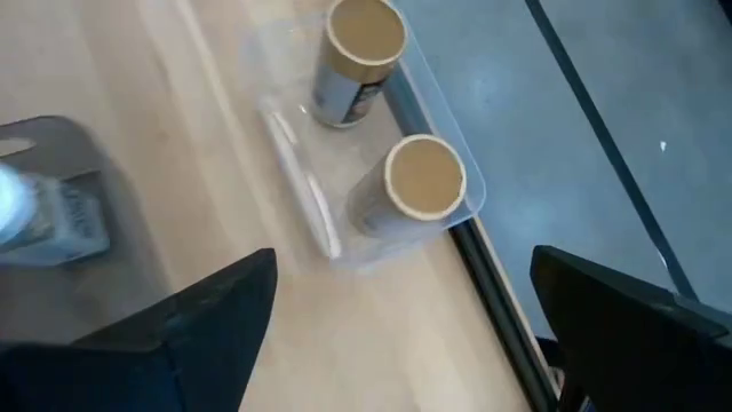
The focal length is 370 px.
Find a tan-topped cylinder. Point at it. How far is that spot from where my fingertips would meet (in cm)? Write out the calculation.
Where the fingertips would meet: pixel (400, 269), depth ≈ 10.9 cm
Tan-topped cylinder: pixel (364, 33), depth ≈ 26.8 cm
Ahead = object depth - fingertip depth = 26.8 - 10.9 = 15.9 cm
Right of the fingertips ≈ -1.1 cm
Down from the fingertips ≈ -14.3 cm
Straight-line distance = sqrt(ahead^2 + right^2 + down^2) = sqrt(15.9^2 + (-1.1)^2 + (-14.3)^2) = 21.4 cm
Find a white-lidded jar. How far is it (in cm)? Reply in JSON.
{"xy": [52, 221], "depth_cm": 21.8}
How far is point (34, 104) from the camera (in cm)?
31.3
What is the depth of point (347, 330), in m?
0.332
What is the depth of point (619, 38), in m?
1.713
